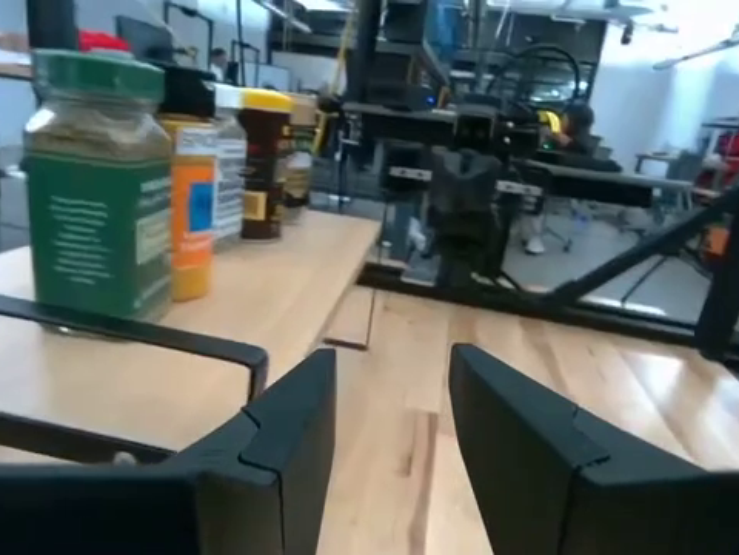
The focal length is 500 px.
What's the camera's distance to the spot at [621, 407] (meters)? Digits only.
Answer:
0.517
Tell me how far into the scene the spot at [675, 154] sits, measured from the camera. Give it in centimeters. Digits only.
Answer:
497.1
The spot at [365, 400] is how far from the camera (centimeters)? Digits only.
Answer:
46.3
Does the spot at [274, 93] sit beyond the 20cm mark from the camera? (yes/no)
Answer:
Yes.
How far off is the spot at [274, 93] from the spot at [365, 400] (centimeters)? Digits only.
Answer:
27.6
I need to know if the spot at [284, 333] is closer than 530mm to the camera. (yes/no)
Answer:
Yes.
